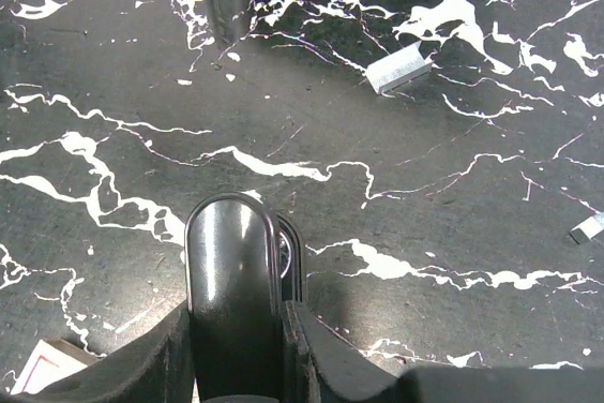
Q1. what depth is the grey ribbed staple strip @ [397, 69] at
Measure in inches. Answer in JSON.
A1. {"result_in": 7.8}

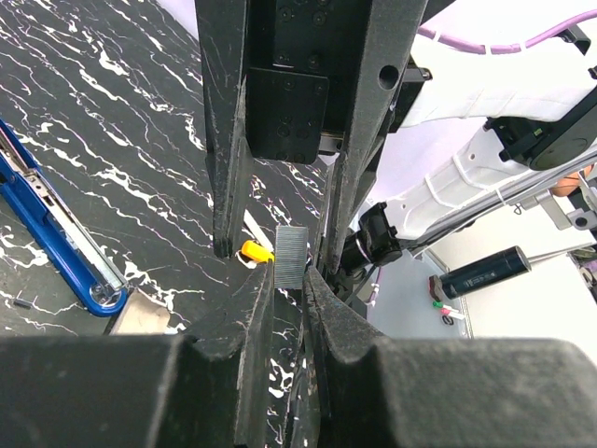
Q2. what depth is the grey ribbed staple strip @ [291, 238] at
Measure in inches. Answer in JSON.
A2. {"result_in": 5.8}

